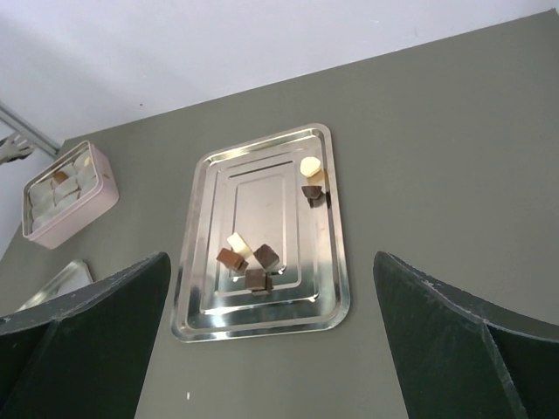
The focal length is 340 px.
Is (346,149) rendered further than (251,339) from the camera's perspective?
Yes

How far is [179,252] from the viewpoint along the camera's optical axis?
56.4 centimetres

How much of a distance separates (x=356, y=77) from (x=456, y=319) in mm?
622

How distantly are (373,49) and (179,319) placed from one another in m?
0.575

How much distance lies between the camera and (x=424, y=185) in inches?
18.38

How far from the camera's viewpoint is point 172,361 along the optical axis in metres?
0.466

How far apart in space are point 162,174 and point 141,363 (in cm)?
61.2

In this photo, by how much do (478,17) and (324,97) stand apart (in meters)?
0.284

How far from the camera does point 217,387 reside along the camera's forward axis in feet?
1.398

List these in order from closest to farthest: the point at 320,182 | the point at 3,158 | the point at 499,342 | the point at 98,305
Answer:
the point at 499,342
the point at 98,305
the point at 320,182
the point at 3,158

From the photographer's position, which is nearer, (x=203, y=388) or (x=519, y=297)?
(x=519, y=297)

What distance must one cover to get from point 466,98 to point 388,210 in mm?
226

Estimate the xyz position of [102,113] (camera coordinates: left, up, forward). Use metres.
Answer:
(0.431, 0.240, 0.827)

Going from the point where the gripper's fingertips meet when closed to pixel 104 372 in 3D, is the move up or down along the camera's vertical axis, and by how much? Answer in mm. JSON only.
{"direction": "down", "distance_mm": 23}

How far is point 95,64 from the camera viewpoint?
27.94 inches

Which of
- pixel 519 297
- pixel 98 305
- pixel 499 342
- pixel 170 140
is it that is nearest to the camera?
pixel 499 342

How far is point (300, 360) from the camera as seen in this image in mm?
407

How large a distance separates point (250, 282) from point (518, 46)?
21.75 inches

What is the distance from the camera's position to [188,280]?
1.723 ft

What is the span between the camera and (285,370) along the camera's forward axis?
1.337 ft

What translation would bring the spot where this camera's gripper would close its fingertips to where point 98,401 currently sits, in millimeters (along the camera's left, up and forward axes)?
(44, -30, -60)

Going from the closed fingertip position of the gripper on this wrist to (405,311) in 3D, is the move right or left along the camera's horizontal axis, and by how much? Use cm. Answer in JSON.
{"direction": "right", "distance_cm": 4.6}

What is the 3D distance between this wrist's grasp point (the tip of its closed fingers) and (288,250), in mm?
346

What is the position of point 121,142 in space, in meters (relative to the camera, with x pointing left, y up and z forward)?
(0.373, 0.165, 0.804)

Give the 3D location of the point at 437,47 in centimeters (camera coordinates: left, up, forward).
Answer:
(-27.7, 29.0, 59.6)

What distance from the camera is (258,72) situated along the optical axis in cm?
69.4
